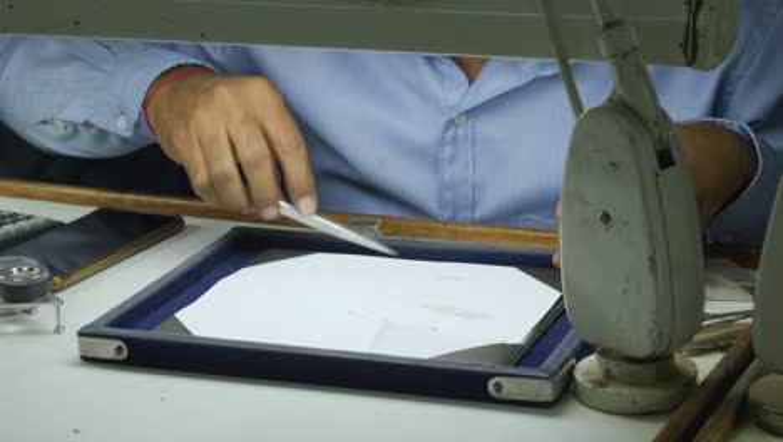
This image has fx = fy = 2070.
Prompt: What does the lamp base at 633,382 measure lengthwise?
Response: 0.2 feet.

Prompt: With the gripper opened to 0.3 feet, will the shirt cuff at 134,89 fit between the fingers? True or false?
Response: True.

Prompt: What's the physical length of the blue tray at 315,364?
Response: 1.0 feet.

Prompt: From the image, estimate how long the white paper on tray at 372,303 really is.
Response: 0.8 feet.

